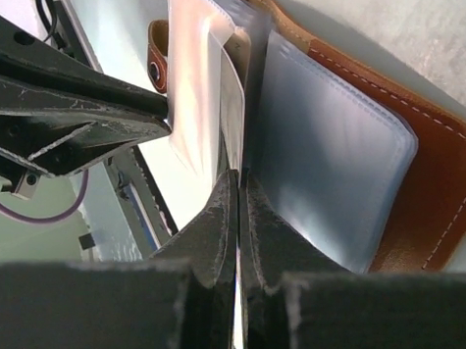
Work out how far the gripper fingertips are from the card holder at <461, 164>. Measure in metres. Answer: 0.076 m
